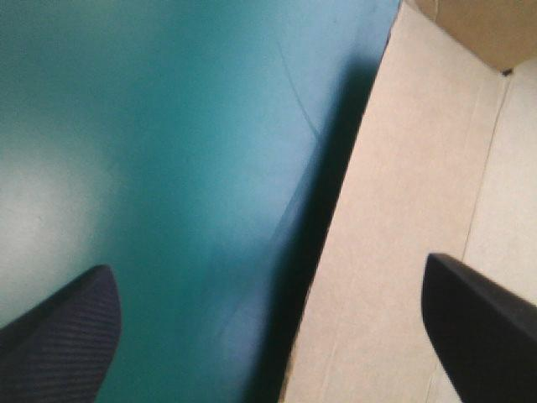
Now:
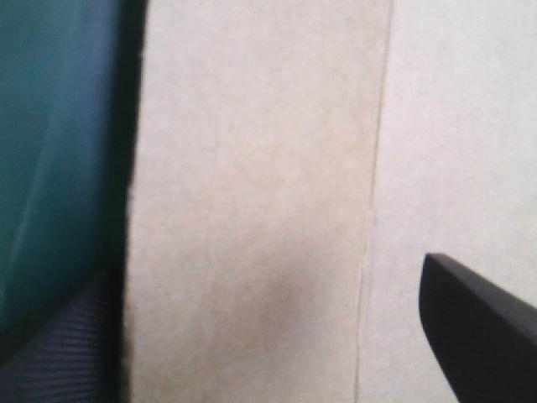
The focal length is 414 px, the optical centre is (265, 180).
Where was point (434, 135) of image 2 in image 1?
hidden
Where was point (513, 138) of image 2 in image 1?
out of view
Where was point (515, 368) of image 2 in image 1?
on the gripper
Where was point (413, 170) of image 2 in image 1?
hidden
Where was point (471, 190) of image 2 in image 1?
hidden
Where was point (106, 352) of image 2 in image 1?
on the gripper
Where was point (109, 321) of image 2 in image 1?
on the gripper
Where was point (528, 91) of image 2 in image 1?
out of view
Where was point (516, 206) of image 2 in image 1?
out of view
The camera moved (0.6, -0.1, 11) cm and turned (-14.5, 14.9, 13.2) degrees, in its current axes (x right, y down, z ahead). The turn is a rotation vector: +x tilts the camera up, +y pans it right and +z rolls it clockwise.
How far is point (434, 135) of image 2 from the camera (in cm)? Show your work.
Same point in image 1: hidden, so can't triangulate
Depth ≈ 18.2 cm
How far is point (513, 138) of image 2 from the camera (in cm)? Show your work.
Same point in image 1: out of view, so can't triangulate
Depth ≈ 20.3 cm
